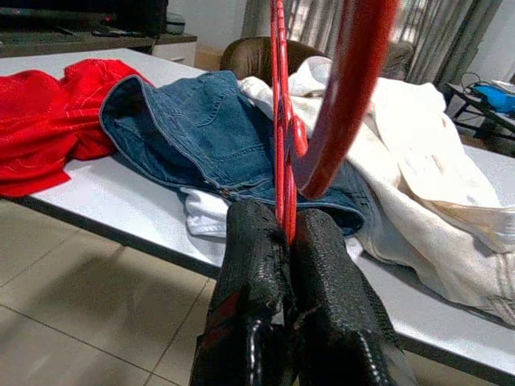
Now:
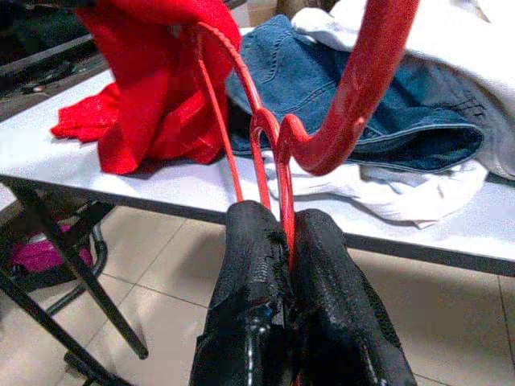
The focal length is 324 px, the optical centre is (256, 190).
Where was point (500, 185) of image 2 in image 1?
[369, 261]
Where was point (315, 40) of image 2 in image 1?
[254, 105]
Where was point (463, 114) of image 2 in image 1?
[354, 201]
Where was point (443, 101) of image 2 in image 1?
[342, 187]
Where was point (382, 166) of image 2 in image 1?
hidden
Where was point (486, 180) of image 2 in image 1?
[361, 255]
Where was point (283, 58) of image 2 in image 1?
[224, 110]
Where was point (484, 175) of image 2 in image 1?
[360, 251]
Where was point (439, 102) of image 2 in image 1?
[340, 187]
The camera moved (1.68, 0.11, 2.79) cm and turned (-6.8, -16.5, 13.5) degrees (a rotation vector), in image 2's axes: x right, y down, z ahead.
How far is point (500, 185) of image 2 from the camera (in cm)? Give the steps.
In image 1: (369, 261)
Lens distortion: small
Without the rotation = (369, 261) rotated by (6.8, 16.5, -13.5) degrees = (497, 186)
Disparity in x = 497 − 500 = -3 px, too small to triangulate
Depth ≈ 25.2 cm
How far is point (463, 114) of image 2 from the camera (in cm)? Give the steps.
In image 1: (354, 201)
Lens distortion: small
Without the rotation = (354, 201) rotated by (6.8, 16.5, -13.5) degrees = (464, 122)
Disparity in y = 122 − 114 = 8 px, too small to triangulate
Depth ≈ 24.1 cm
